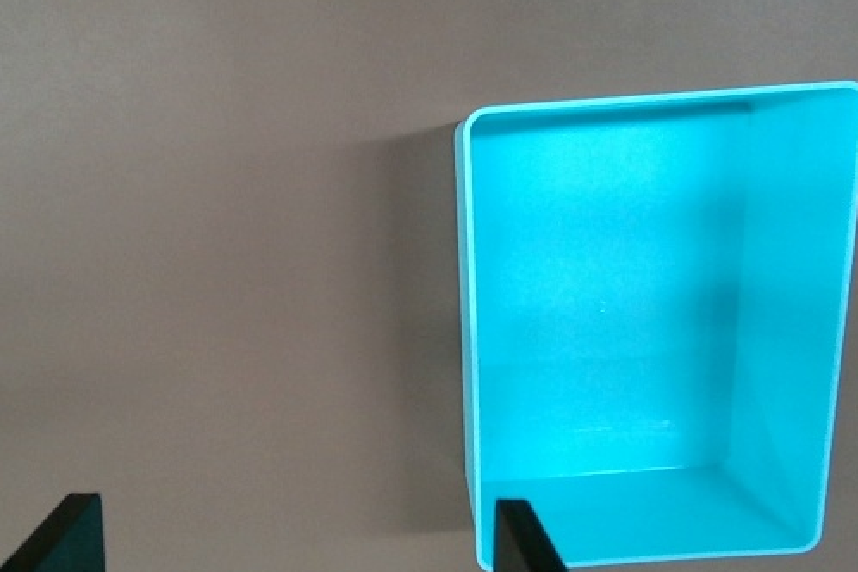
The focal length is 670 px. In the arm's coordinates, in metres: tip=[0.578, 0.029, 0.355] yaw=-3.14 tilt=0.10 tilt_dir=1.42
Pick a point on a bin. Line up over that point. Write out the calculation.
Bin: pixel (471, 336)
Where the gripper would land: (336, 248)
Gap right in the picture ≈ 0.090 m
Gap up in the picture ≈ -0.043 m
Picture right, in the arm's axes = (cos(yaw), sin(yaw)) = (cos(-3.14), sin(-3.14)) = (-1.000, -0.002)
Picture up, in the arm's axes = (-sin(yaw), cos(yaw)) = (0.002, -1.000)
Move = gap right × picture right + gap up × picture up = 0.090 × (-1.000, -0.002) + (-0.043) × (0.002, -1.000) = (-0.090, 0.043) m
Target = tip + move = (0.578, 0.029) + (-0.090, 0.043) = (0.488, 0.072) m
Length of the move = √((-0.090)² + 0.043²) = 0.100 m
Lined up to begin with (within 0.02 m)? 0.100 ≥ 0.02, so no
